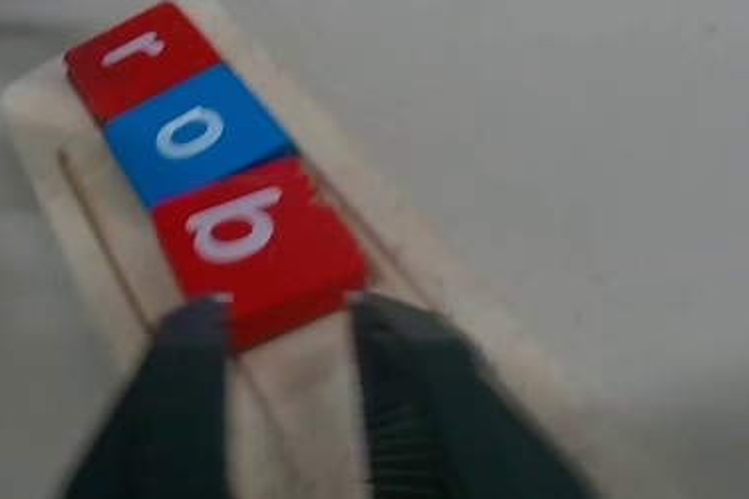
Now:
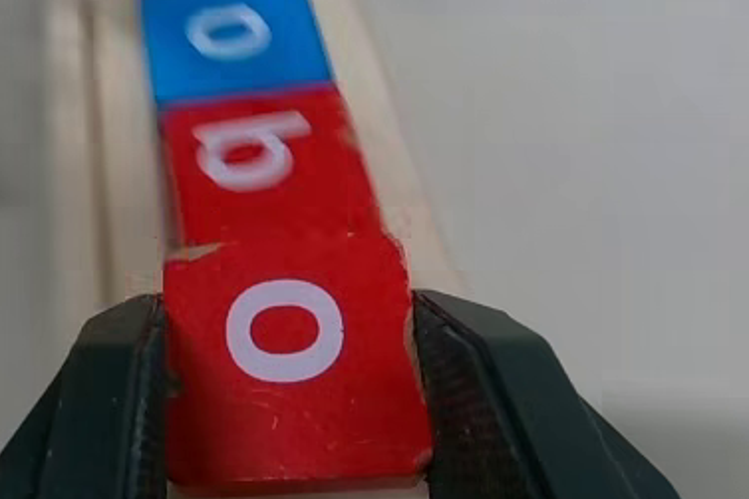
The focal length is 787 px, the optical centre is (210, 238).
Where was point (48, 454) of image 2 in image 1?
on the gripper
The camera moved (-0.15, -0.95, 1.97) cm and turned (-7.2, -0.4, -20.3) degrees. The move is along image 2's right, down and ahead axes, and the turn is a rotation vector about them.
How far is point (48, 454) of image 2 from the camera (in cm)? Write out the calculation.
Match in image 1: it moves with the camera, so can't triangulate
Estimated depth ≈ 6.5 cm
